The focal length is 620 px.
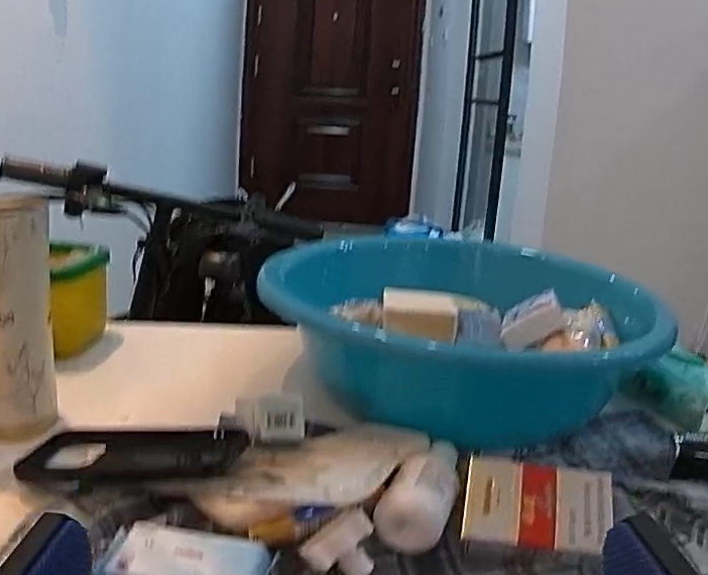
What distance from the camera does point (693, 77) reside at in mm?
1506

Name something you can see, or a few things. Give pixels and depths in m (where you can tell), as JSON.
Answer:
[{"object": "yellow tub", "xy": [75, 297], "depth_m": 0.516}, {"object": "red-and-white box", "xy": [533, 504], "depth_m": 0.323}, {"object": "teal basin", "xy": [470, 342]}, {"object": "tissue pack", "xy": [188, 567], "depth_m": 0.264}]

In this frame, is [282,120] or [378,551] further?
[282,120]

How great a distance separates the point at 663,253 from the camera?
166.9cm

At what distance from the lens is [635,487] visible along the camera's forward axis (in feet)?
1.241

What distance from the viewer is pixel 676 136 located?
5.125ft

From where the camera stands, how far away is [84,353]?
1.785 ft

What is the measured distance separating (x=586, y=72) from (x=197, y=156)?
192.2 cm

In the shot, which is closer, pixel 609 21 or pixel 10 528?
pixel 10 528

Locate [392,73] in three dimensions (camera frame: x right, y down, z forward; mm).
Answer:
(262, -1450, 4013)

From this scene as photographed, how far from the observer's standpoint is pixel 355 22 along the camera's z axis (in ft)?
12.784

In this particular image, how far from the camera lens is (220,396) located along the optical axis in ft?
1.595

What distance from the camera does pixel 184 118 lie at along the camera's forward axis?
2.528m

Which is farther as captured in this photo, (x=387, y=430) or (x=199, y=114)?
(x=199, y=114)

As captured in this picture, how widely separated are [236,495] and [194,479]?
1.09 inches

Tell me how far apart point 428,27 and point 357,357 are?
386.7cm

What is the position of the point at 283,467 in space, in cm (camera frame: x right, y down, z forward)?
(-4.0, 10.2, 34.2)

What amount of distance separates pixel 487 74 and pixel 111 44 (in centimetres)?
170.2
